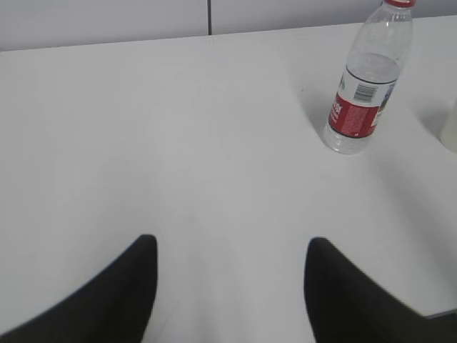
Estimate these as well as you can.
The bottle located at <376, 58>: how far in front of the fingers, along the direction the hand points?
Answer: Still 24.9cm.
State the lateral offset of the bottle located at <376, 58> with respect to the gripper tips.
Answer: Estimate: 13.5cm to the right.
